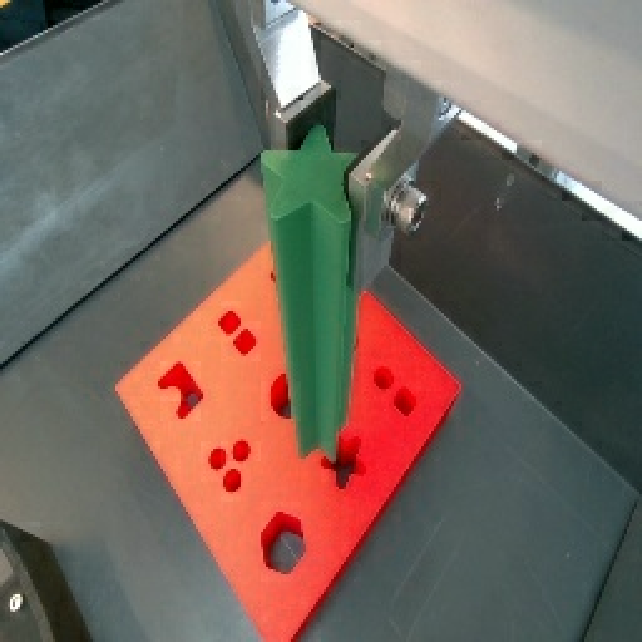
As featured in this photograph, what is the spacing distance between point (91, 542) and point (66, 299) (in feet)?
0.71

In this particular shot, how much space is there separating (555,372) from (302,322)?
0.33 m

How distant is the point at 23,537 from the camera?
314 millimetres

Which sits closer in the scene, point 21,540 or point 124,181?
point 21,540

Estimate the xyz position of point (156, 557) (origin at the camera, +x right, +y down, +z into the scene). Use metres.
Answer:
(-0.140, 0.158, 0.345)

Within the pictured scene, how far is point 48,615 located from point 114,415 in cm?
15.1

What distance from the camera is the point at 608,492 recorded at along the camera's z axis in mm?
367

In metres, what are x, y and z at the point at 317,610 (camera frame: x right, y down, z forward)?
(0.003, 0.175, 0.312)

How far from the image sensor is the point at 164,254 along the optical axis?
496mm

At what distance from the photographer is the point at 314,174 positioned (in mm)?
124

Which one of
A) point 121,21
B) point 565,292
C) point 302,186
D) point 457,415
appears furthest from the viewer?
point 121,21

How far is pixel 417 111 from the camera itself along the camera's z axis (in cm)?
10.1

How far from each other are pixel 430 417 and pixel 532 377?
0.442 feet

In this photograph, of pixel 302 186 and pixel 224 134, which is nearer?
pixel 302 186

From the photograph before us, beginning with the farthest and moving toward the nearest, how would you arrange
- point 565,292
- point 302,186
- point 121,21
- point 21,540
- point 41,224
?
point 121,21, point 41,224, point 565,292, point 21,540, point 302,186

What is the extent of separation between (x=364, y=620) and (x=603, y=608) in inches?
7.62

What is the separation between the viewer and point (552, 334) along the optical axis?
367mm

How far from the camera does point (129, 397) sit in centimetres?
35.8

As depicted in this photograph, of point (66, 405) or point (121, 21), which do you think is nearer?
point (66, 405)

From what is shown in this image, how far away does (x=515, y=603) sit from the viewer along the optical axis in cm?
32.9

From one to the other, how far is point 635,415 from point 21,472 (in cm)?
57.1

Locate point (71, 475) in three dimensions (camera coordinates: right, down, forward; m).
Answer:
(-0.236, 0.113, 0.377)

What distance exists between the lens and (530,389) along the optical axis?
1.343ft
